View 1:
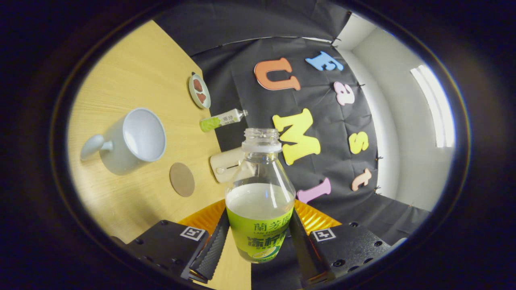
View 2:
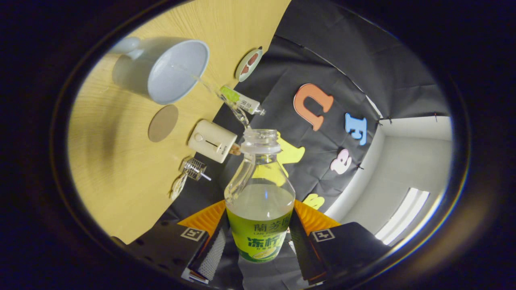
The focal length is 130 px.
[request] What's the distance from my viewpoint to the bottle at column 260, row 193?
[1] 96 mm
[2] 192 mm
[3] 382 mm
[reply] [1]
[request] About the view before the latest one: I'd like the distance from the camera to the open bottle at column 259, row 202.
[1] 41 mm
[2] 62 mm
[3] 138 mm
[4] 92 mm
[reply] [4]
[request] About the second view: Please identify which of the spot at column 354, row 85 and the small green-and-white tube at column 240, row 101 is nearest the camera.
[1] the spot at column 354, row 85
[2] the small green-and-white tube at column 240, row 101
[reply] [2]
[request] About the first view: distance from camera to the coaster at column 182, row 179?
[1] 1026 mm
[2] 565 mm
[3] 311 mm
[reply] [3]
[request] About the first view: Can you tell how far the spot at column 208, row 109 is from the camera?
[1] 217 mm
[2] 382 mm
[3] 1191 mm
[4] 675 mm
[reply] [4]
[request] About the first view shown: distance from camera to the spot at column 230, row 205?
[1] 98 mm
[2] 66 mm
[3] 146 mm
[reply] [1]
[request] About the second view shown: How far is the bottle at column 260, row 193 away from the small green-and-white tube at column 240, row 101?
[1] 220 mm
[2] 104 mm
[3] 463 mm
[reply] [3]
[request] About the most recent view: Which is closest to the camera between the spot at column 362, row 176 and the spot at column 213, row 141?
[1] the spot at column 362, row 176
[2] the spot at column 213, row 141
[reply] [2]
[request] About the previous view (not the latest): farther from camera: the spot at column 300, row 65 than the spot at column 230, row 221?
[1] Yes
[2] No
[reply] [1]
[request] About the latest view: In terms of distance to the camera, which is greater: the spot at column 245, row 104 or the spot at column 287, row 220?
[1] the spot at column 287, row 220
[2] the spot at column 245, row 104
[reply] [2]
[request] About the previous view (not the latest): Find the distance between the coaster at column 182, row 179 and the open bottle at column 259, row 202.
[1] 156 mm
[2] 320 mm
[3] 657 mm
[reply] [2]
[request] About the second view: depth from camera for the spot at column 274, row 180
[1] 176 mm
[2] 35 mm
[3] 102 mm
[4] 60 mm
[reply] [3]
